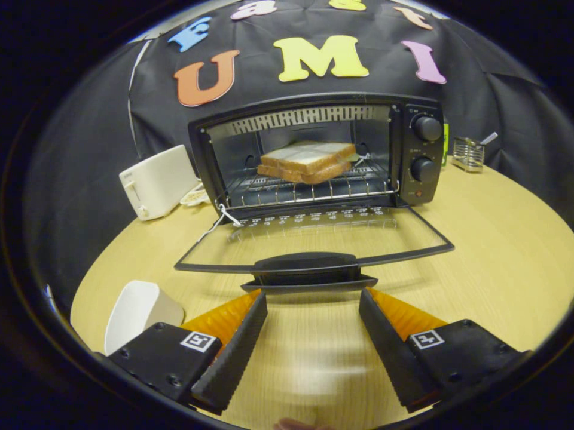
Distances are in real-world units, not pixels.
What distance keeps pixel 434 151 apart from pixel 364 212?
14.3 centimetres

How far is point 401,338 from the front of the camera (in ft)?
0.208

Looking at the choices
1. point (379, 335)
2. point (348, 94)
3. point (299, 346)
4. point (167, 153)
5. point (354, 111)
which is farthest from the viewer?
point (167, 153)

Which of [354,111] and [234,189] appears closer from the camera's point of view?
[354,111]

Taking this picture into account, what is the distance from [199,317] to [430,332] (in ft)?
0.437

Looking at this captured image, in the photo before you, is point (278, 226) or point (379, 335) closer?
point (379, 335)

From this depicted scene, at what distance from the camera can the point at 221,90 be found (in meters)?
0.571

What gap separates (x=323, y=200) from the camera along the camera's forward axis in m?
0.260

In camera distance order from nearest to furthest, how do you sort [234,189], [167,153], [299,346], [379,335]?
[379,335]
[299,346]
[234,189]
[167,153]

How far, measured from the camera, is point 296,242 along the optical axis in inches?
9.47

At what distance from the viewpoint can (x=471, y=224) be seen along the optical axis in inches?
6.98

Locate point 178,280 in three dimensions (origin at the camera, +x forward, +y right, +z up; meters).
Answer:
(0.210, -0.147, -0.096)

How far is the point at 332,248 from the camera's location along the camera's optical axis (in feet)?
0.707

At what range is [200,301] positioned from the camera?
177mm

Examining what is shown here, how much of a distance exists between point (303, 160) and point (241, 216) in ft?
0.426

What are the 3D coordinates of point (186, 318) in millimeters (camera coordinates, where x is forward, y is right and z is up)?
(155, -113, -123)

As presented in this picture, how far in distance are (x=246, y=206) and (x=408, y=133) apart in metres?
0.248

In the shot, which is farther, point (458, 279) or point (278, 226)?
point (278, 226)

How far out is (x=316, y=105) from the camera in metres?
0.185

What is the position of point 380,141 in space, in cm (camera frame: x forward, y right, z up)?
(23.3, 13.0, 12.2)

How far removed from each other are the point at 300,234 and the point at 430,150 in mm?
215

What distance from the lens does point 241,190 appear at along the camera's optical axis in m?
0.312

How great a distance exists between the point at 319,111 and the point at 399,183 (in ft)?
0.528
